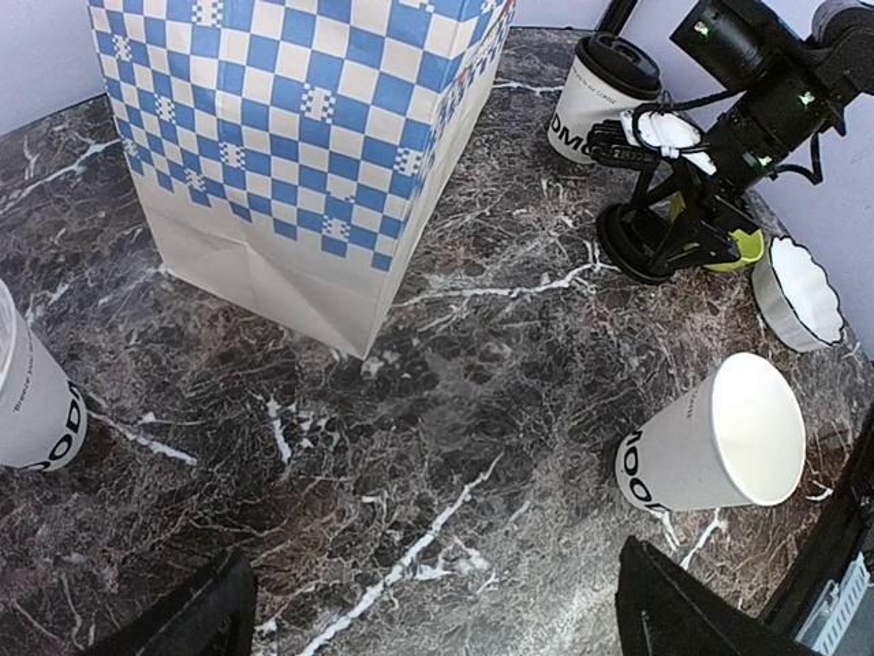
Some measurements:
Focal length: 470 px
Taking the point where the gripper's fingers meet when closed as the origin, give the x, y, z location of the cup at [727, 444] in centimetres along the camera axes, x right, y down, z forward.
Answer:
(14.9, 0.4, 10.5)
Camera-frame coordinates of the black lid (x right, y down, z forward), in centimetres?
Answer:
(15.7, -23.5, 33.3)
